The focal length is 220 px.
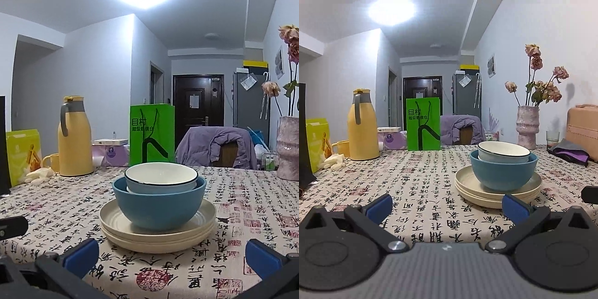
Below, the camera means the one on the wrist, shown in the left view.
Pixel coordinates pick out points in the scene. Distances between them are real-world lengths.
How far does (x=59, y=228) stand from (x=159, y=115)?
0.649 metres

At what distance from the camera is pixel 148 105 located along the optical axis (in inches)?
37.41

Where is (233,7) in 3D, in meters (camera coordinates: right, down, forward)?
(1.172, -2.229, 2.757)

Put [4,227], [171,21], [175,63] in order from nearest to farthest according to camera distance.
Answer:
1. [4,227]
2. [171,21]
3. [175,63]

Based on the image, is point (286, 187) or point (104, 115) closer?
point (286, 187)

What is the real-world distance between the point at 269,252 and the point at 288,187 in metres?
0.675

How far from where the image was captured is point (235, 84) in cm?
324.7

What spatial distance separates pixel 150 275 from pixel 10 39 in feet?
11.898

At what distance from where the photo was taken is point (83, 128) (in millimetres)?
879

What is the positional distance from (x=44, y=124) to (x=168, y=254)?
4184 millimetres

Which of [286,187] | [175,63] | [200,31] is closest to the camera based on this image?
[286,187]

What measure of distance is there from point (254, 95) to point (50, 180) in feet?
10.493

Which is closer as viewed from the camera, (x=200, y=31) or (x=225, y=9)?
(x=225, y=9)

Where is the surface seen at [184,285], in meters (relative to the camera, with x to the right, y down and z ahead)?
(0.040, 0.162, 0.231)

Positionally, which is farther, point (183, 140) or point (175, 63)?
point (175, 63)

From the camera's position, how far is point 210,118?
5202 mm

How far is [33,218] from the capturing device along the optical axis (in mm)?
443

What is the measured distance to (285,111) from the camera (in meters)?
2.156

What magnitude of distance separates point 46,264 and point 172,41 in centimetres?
510.4

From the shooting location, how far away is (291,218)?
0.402 metres

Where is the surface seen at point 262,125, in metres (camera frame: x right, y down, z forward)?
(1.701, -0.411, 3.143)

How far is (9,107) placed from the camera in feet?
9.036

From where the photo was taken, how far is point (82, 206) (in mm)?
527
